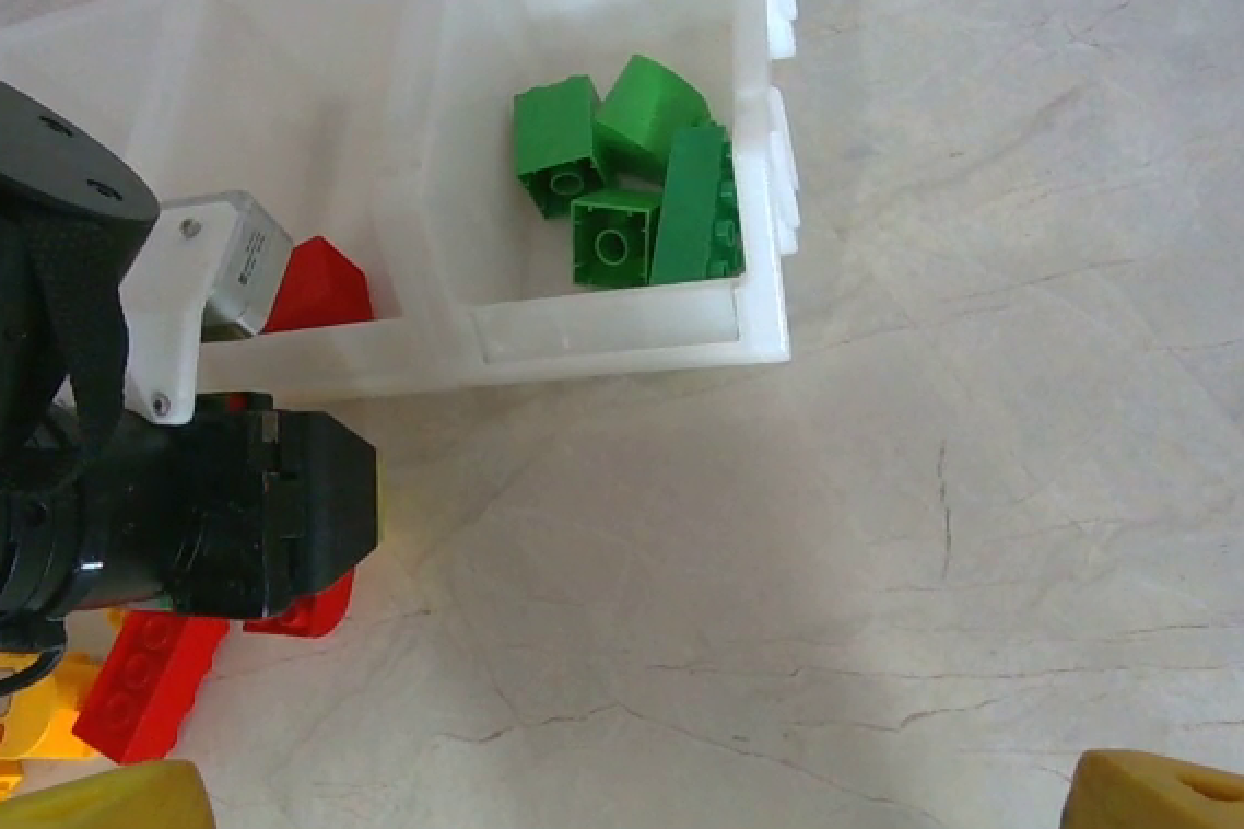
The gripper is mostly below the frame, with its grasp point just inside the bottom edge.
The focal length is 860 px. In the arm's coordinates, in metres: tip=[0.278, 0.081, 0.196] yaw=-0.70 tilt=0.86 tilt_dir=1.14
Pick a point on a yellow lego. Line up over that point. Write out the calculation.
Yellow lego: pixel (16, 727)
Where the gripper would land: (817, 801)
Gap right in the picture ≈ -0.299 m
Gap up in the picture ≈ 0.029 m
Picture right, in the arm's axes = (cos(yaw), sin(yaw)) = (cos(-0.70), sin(-0.70)) = (0.765, -0.644)
Picture up, in the arm's axes = (-sin(yaw), cos(yaw)) = (0.644, 0.765)
Move = gap right × picture right + gap up × picture up = -0.299 × (0.765, -0.644) + 0.029 × (0.644, 0.765) = (-0.210, 0.215) m
New position = tip + move = (0.278, 0.081) + (-0.210, 0.215) = (0.068, 0.296) m
Distance to move = √((-0.210)² + 0.215²) = 0.301 m
Lined up before the move (within 0.02 m)? 0.301 ≥ 0.02, so no
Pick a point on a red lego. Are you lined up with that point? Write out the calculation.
Red lego: pixel (138, 705)
Where the gripper would land: (817, 801)
Gap right in the picture ≈ -0.248 m
Gap up in the picture ≈ 0.035 m
Picture right, in the arm's axes = (cos(yaw), sin(yaw)) = (cos(-0.70), sin(-0.70)) = (0.765, -0.644)
Picture up, in the arm's axes = (-sin(yaw), cos(yaw)) = (0.644, 0.765)
Move = gap right × picture right + gap up × picture up = -0.248 × (0.765, -0.644) + 0.035 × (0.644, 0.765) = (-0.167, 0.186) m
New position = tip + move = (0.278, 0.081) + (-0.167, 0.186) = (0.111, 0.267) m
Distance to move = √((-0.167)² + 0.186²) = 0.250 m
Lined up (within 0.02 m)? 0.250 ≥ 0.02, so no
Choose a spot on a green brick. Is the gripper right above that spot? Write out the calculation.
Green brick: pixel (615, 219)
Where the gripper would land: (817, 801)
Gap right in the picture ≈ -0.051 m
Gap up in the picture ≈ 0.199 m
Picture right, in the arm's axes = (cos(yaw), sin(yaw)) = (cos(-0.70), sin(-0.70)) = (0.765, -0.644)
Picture up, in the arm's axes = (-sin(yaw), cos(yaw)) = (0.644, 0.765)
Move = gap right × picture right + gap up × picture up = -0.051 × (0.765, -0.644) + 0.199 × (0.644, 0.765) = (0.089, 0.185) m
New position = tip + move = (0.278, 0.081) + (0.089, 0.185) = (0.367, 0.266) m
Distance to move = √(0.089² + 0.185²) = 0.205 m
Lined up (within 0.02 m)? 0.205 ≥ 0.02, so no
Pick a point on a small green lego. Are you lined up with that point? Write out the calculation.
Small green lego: pixel (654, 103)
Where the gripper would land: (817, 801)
Gap right in the picture ≈ -0.034 m
Gap up in the picture ≈ 0.244 m
Picture right, in the arm's axes = (cos(yaw), sin(yaw)) = (cos(-0.70), sin(-0.70)) = (0.765, -0.644)
Picture up, in the arm's axes = (-sin(yaw), cos(yaw)) = (0.644, 0.765)
Move = gap right × picture right + gap up × picture up = -0.034 × (0.765, -0.644) + 0.244 × (0.644, 0.765) = (0.131, 0.209) m
New position = tip + move = (0.278, 0.081) + (0.131, 0.209) = (0.409, 0.290) m
Distance to move = √(0.131² + 0.209²) = 0.247 m
Lined up (within 0.02 m)? 0.247 ≥ 0.02, so no
